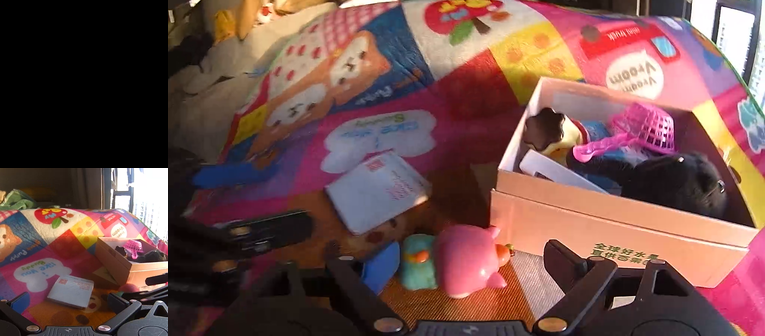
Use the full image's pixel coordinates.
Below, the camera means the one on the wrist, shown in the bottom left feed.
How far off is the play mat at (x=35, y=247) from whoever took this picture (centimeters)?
41
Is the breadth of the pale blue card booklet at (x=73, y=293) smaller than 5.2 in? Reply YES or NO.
YES.
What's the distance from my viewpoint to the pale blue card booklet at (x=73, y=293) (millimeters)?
234
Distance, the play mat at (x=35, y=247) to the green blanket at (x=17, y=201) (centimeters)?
59
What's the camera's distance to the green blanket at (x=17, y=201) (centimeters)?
76
